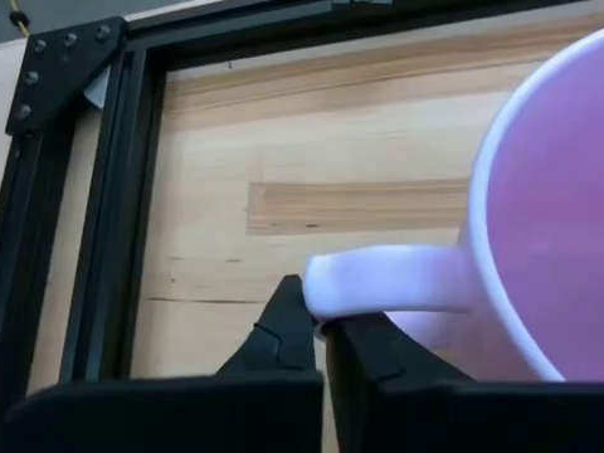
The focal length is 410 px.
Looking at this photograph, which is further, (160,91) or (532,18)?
(160,91)

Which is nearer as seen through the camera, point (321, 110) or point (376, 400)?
point (376, 400)

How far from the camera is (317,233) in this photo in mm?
178

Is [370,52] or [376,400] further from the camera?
[370,52]

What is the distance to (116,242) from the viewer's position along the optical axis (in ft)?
0.610

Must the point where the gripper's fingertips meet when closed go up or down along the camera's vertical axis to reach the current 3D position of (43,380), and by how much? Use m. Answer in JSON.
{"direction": "down", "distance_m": 0.053}

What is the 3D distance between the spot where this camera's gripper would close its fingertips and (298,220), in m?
0.076

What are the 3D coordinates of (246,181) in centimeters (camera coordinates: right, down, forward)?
(-2.7, -2.1, 19.3)

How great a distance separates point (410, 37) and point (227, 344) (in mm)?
165

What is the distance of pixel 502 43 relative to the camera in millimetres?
184

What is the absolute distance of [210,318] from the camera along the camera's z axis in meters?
0.178

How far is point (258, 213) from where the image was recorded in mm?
187

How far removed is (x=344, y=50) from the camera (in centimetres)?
20.1

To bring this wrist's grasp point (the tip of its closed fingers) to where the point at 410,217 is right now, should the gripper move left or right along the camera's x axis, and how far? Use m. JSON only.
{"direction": "right", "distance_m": 0.039}

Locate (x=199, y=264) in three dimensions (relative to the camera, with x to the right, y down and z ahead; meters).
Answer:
(-0.047, 0.018, 0.186)

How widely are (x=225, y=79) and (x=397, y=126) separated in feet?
0.304

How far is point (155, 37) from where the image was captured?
21.8cm

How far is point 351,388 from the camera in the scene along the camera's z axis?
0.239 feet

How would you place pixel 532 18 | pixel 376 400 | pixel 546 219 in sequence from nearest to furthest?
1. pixel 376 400
2. pixel 546 219
3. pixel 532 18

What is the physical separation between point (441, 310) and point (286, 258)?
0.327 feet

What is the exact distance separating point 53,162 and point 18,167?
0.019 metres

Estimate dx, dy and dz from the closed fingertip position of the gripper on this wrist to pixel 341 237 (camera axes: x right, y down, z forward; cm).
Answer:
(1.0, -1.5, 6.6)

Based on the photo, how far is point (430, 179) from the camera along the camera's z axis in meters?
0.174

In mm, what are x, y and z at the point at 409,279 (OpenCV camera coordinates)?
(22, 11, 86)

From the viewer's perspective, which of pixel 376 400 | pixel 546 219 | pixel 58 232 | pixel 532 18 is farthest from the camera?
pixel 58 232

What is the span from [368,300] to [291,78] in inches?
5.89

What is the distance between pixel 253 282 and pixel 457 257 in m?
0.108
